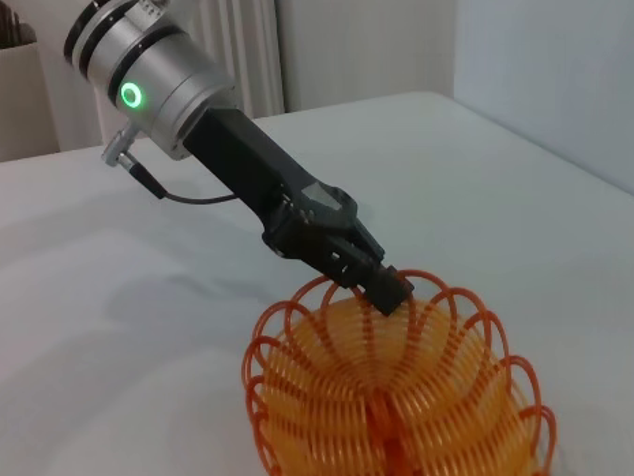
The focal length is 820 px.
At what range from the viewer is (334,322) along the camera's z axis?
429 millimetres

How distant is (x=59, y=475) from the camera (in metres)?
0.393

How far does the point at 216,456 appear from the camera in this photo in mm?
396

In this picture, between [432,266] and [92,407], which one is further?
[432,266]

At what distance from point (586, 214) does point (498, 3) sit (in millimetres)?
258

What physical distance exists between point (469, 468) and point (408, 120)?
490 mm

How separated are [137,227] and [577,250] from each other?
0.320m

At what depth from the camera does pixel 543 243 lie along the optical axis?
0.563 meters

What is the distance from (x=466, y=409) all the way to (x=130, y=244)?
0.301 m

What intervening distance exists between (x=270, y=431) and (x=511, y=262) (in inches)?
9.24

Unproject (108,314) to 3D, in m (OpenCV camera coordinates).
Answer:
(-0.129, 0.047, 0.517)

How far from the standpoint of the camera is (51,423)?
1.403 feet

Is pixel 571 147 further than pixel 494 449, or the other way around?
pixel 571 147

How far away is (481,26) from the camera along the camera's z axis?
2.603ft

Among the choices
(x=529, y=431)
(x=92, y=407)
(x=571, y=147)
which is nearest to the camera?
(x=529, y=431)

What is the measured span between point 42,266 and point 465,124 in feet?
1.347

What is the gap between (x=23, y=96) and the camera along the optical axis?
1822mm

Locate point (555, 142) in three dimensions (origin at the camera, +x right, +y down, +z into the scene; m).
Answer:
(0.207, -0.083, 0.714)

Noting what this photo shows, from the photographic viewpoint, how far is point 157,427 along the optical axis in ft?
1.371

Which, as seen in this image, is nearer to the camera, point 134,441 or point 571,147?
point 134,441

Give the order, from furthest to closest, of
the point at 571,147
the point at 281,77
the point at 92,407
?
1. the point at 281,77
2. the point at 571,147
3. the point at 92,407

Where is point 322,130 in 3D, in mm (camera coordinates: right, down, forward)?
(5, -104, 790)

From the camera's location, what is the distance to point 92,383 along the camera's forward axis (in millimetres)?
454
